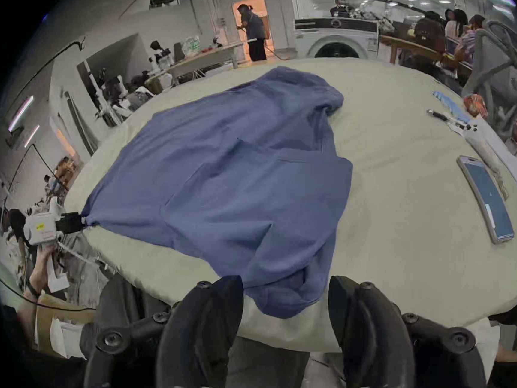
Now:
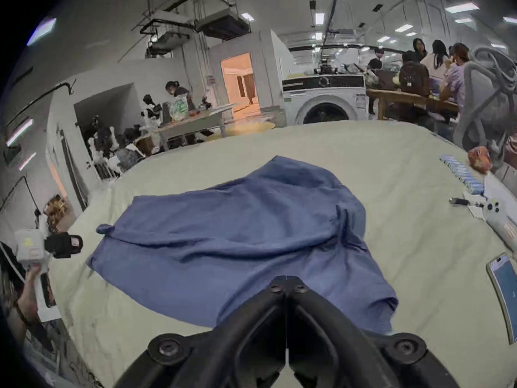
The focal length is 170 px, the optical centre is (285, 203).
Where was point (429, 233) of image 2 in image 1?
[398, 120]
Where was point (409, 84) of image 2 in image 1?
[423, 38]
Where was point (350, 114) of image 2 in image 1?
[361, 55]
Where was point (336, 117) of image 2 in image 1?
[348, 57]
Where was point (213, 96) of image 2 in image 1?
[224, 37]
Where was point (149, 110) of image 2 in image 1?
[158, 55]
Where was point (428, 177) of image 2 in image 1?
[412, 97]
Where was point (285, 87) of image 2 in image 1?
[297, 26]
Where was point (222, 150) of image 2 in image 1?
[234, 75]
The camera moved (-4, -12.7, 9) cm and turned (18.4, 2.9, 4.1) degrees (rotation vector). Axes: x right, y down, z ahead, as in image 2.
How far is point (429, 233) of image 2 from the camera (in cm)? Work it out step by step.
Match in image 1: (398, 120)
Lens distortion: too large to triangulate
Estimated depth ≈ 20.2 cm
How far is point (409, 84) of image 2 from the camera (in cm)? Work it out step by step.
Match in image 1: (423, 38)
Lens distortion: too large to triangulate
Estimated depth ≈ 78.1 cm
